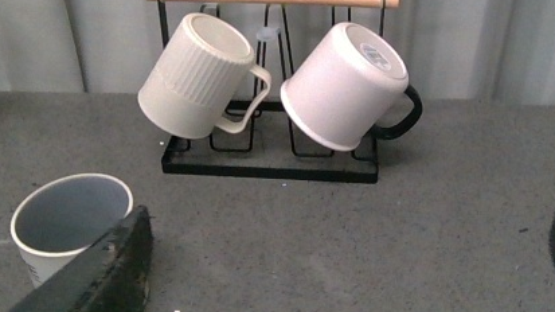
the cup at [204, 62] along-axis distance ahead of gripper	35.1 centimetres
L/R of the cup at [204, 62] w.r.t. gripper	left
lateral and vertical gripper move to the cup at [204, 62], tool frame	9.0 centimetres to the left, then 14.0 centimetres down
